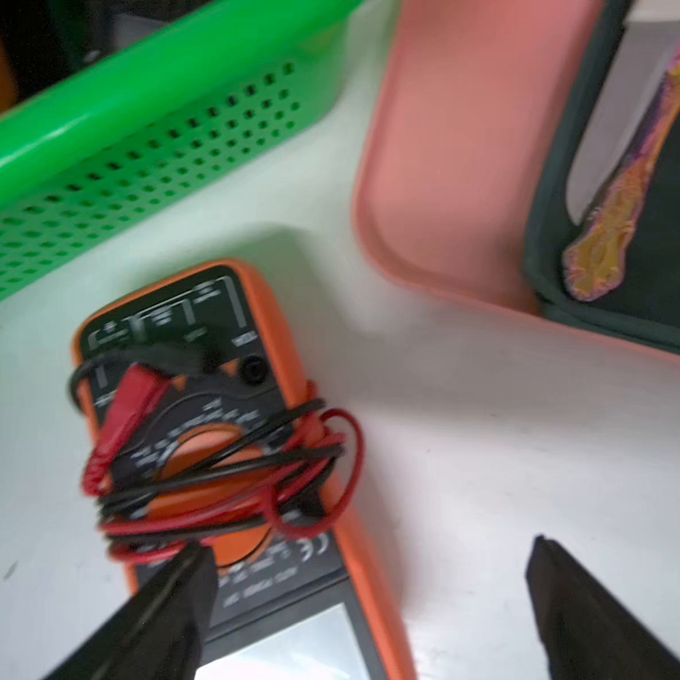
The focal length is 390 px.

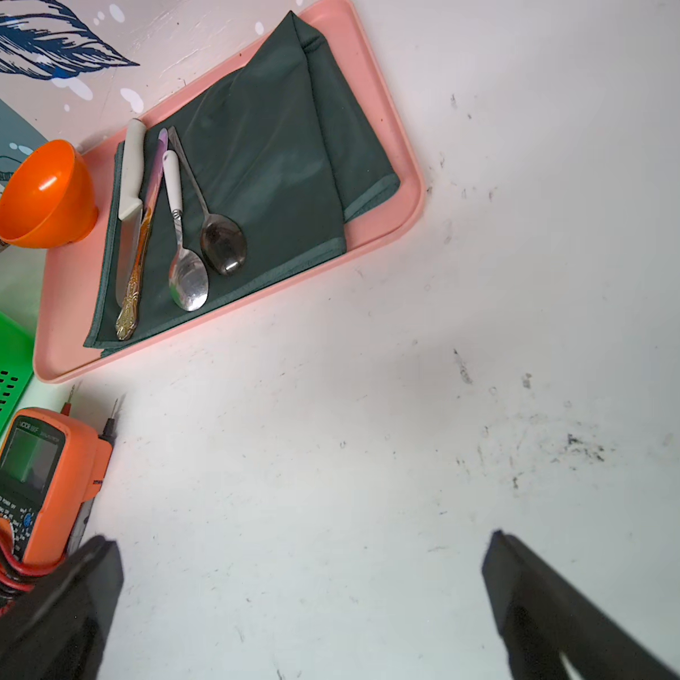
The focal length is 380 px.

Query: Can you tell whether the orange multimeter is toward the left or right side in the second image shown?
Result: Left.
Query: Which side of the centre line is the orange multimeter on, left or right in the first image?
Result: Left.
